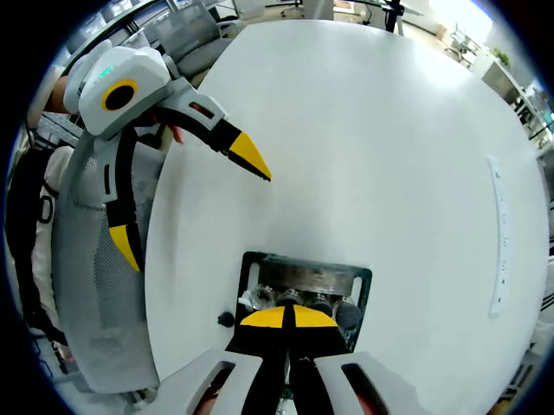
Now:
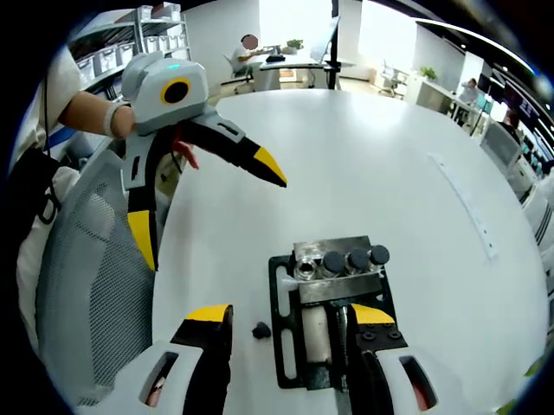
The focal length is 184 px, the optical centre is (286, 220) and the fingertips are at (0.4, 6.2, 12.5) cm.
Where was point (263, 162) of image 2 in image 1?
[240, 156]
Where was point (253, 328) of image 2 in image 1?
[219, 315]
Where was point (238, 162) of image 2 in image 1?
[217, 148]
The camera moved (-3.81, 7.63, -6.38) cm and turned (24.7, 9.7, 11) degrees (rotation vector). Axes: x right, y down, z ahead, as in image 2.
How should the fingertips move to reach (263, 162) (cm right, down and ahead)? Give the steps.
Match in image 1: (240, 156)
Lens distortion: small
Corrected for the turn = (240, 156) rotated by (-24.7, -9.7, -11) degrees = (204, 249)
Parallax in y = 249 - 162 = 87 px
Pixels from centre = 249 - 220 = 29 px
Depth = (focal length · move down - pixels from centre · move ahead) / parallax = (184 · 7.63 - 29 · (-6.38)) / 87 = (1403.92 - (-185.02)) / 87 = 1588.94 / 87 = 18.3 cm
Right of the camera ≈ -2.3 cm
Down from the camera ≈ -6.0 cm
Offset = (right, down, depth) - fingertips = (-2.3, -6.0, 18.3) - (0.4, 6.2, 12.5) = (-2.7, -12.2, 5.8) cm
Would closing now pinch that exact spot? no
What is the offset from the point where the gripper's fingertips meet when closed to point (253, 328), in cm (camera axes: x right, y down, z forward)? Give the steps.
Match in image 1: (219, 315)
Lens distortion: too large to triangulate
Estimated depth ≈ 17.0 cm
Right of the camera ≈ -3.5 cm
Down from the camera ≈ 11.5 cm
Offset = (right, down, depth) - fingertips = (-3.5, 11.5, 17.0) - (0.4, 6.2, 12.5) = (-3.9, 5.3, 4.5) cm
Would closing now pinch that exact spot? no
